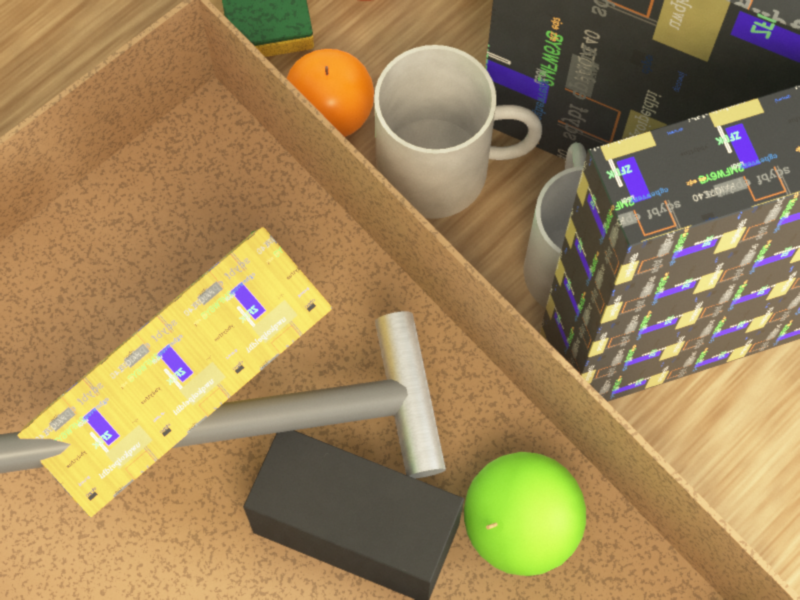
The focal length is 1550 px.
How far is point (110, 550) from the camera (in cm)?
108.4
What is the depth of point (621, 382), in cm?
108.9
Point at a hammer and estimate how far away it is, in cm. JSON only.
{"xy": [309, 410], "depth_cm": 101.5}
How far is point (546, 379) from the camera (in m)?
1.059
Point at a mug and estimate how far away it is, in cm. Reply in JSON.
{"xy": [441, 117], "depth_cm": 120.0}
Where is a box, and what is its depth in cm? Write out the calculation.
Position in the image: (353, 514)
Endpoints: (257, 476), (447, 552)
Apparent size = √((447 - 257)² + (552 - 476)²) = 205 px
Actual size ≈ 13.5 cm
Depth = focal length · actual size / apparent size = 1550 · 13.5 / 205 = 102.1 cm
